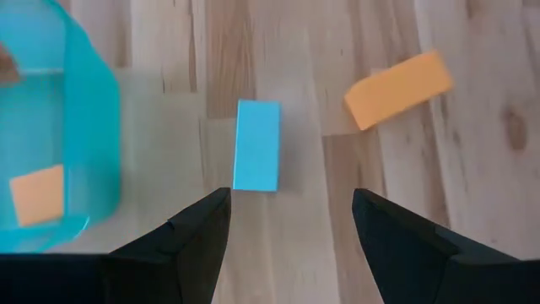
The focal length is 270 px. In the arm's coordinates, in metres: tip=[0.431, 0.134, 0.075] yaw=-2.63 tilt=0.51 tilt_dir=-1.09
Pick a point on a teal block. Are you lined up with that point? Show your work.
Teal block: pixel (256, 177)
Going straight down, the gripper lands at: (284, 200)
Offset right in the picture ≈ -0.019 m
Offset up in the picture ≈ 0.014 m
Picture right, in the arm's axes = (cos(yaw), sin(yaw)) = (cos(-2.63), sin(-2.63)) = (-0.872, -0.490)
Picture up, in the arm's axes = (-sin(yaw), cos(yaw)) = (0.490, -0.872)
Move = offset right · picture right + offset up · picture up = -0.019 · (-0.872, -0.490) + 0.014 · (0.490, -0.872) = (0.023, -0.003) m
Goal = tip + move = (0.431, 0.134) + (0.023, -0.003) = (0.454, 0.131) m
Distance to move = √(0.023² + (-0.003)²) = 0.023 m
Lined up (within 0.02 m)? 0.023 ≥ 0.02, so no
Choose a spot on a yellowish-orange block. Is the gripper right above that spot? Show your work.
Yellowish-orange block: pixel (406, 84)
Going straight down, the gripper lands at: (284, 200)
Offset right in the picture ≈ 0.079 m
Offset up in the picture ≈ 0.075 m
Picture right, in the arm's axes = (cos(yaw), sin(yaw)) = (cos(-2.63), sin(-2.63)) = (-0.872, -0.490)
Picture up, in the arm's axes = (-sin(yaw), cos(yaw)) = (0.490, -0.872)
Move = offset right · picture right + offset up · picture up = 0.079 · (-0.872, -0.490) + 0.075 · (0.490, -0.872) = (-0.032, -0.104) m
Goal = tip + move = (0.431, 0.134) + (-0.032, -0.104) = (0.399, 0.030) m
Distance to move = √((-0.032)² + (-0.104)²) = 0.109 m
Lined up (within 0.02 m)? 0.109 ≥ 0.02, so no
